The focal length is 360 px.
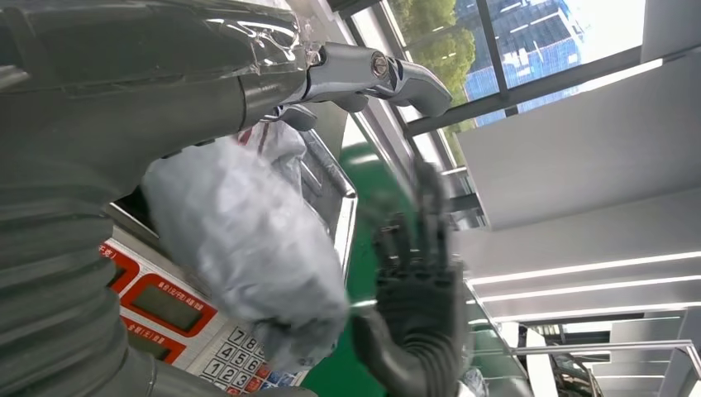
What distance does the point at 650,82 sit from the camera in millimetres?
2345

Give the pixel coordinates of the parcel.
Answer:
(249, 240)

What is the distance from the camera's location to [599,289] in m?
2.84

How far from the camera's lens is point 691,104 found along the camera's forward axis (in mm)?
2380

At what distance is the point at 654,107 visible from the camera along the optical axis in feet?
7.97

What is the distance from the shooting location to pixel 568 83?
2.55 m

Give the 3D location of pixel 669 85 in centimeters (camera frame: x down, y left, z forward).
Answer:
(-75.8, -209.8, 233.3)

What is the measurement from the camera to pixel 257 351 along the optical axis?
319 mm

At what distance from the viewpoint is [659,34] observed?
2.19m

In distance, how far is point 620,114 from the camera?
8.189 feet
